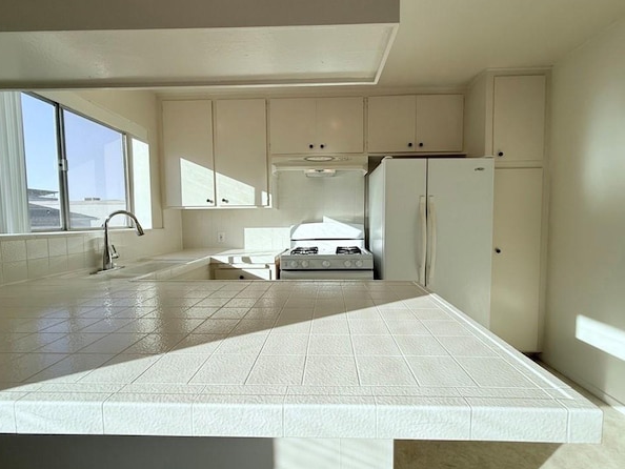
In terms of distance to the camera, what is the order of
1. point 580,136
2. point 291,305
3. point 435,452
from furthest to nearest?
point 580,136, point 435,452, point 291,305

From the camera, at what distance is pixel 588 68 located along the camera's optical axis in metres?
2.06

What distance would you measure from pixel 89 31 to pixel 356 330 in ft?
3.05

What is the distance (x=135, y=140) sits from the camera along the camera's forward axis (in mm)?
2578

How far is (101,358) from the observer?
626 mm

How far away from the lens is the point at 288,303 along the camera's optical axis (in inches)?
39.4

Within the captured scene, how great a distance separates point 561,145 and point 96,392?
3.05m

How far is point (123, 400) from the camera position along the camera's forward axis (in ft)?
1.63

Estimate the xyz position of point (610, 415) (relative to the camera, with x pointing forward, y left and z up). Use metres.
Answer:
(1.86, -1.86, -1.13)

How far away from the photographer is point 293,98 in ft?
9.03

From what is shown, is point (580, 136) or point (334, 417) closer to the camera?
point (334, 417)

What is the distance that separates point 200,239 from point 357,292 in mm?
2432

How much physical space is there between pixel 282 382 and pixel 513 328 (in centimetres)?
274

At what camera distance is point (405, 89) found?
8.93 ft

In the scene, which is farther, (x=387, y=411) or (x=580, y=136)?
(x=580, y=136)

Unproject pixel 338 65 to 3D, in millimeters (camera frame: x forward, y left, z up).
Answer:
(895, -76, 490)

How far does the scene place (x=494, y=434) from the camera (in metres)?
0.46

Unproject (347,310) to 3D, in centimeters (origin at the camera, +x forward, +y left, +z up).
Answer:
(91, -11, -23)

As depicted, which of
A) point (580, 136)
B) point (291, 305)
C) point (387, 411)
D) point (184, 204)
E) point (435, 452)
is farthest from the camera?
point (184, 204)

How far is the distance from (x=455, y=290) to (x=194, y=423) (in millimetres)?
2211

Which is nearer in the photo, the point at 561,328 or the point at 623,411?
the point at 623,411

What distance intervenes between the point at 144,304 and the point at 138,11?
31.1 inches

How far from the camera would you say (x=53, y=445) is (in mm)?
815
